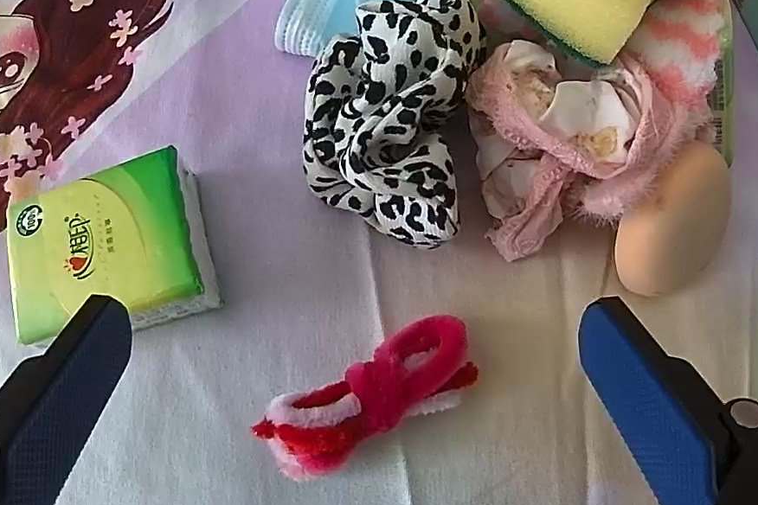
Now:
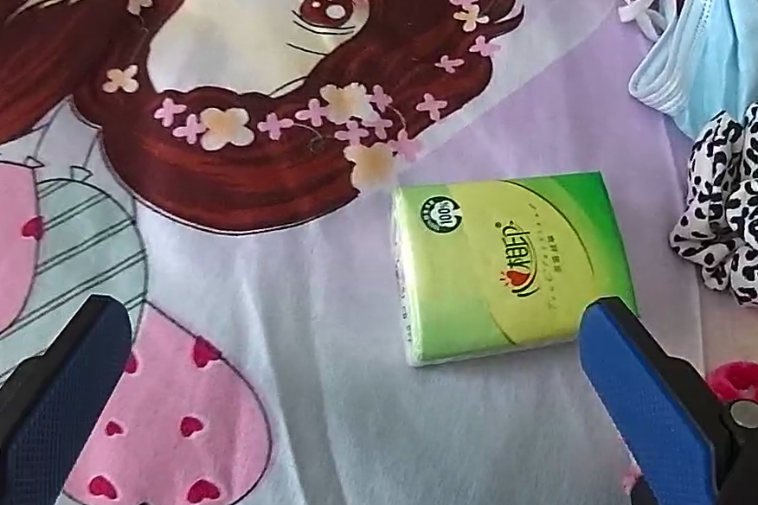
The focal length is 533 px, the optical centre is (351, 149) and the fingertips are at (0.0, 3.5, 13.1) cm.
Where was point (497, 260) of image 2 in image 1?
[63, 250]
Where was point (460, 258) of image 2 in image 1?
[38, 254]
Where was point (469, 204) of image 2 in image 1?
[49, 206]
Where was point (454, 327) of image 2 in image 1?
[36, 314]
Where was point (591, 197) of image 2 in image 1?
[155, 174]
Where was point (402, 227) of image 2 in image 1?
[10, 238]
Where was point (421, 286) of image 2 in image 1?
[16, 284]
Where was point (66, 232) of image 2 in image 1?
out of view
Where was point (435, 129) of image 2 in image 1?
[75, 145]
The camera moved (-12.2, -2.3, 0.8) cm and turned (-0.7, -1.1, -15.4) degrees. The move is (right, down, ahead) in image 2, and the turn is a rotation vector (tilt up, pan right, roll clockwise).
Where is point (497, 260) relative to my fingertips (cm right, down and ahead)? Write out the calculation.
Same point in image 1: (63, 250)
Lens distortion: too large to triangulate
Depth by eye ≈ 13.0 cm
Right of the camera ≈ 3.7 cm
Down from the camera ≈ 2.8 cm
Offset = (right, down, depth) - fingertips = (3.7, 2.8, 13.0) - (0.0, 3.5, 13.1) = (3.7, -0.7, -0.1) cm
If I closed now, would that point be between the fingertips? maybe
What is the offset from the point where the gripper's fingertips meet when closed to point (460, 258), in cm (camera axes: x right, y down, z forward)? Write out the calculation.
Same point in image 1: (38, 254)
Lens distortion: too large to triangulate
Depth by eye ≈ 13.0 cm
Right of the camera = (x - centre x) × depth / focal length = (460 - 351) × 13.0 / 533 = 2.7 cm
Down from the camera = (y - centre y) × depth / focal length = (258 - 149) × 13.0 / 533 = 2.7 cm
Offset = (right, down, depth) - fingertips = (2.7, 2.7, 13.0) - (0.0, 3.5, 13.1) = (2.7, -0.8, -0.1) cm
If I closed now, would that point be between the fingertips? maybe
